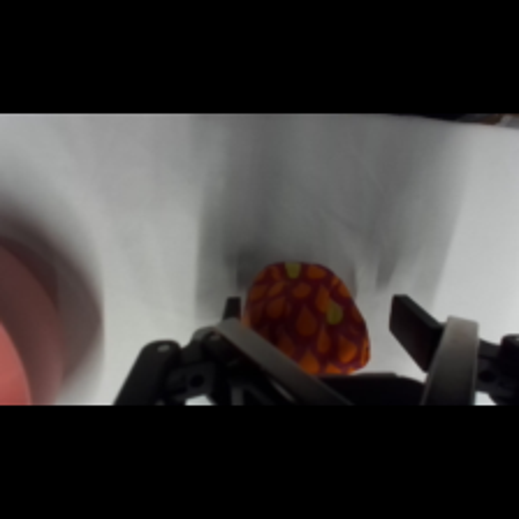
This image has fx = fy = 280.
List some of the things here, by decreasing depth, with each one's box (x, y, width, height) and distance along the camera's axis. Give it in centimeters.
- pink bowl: [0, 324, 32, 81]; 17.9 cm
- orange patterned bean bag: [243, 264, 128, 111]; 13.4 cm
- pink bowl: [0, 246, 65, 159]; 12.8 cm

